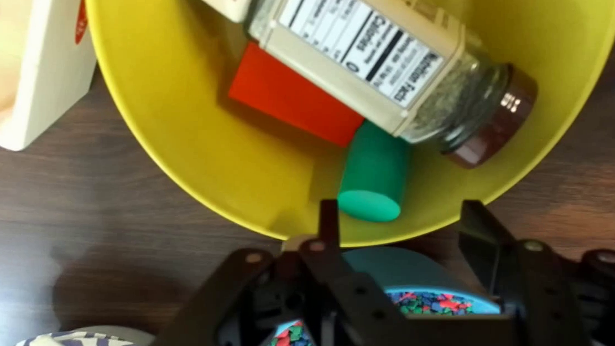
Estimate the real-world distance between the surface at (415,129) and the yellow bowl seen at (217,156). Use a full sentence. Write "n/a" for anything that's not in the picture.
The vector from the surface at (415,129) to the yellow bowl seen at (217,156) has a length of 8.4 cm.
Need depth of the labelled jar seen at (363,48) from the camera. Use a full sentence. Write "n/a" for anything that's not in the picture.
Measured from the camera, the labelled jar seen at (363,48) is 14.7 cm away.
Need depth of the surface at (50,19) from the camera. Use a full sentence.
Relative to the camera, the surface at (50,19) sits at a depth of 13.4 cm.
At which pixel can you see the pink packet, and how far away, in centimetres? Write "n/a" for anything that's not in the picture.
n/a
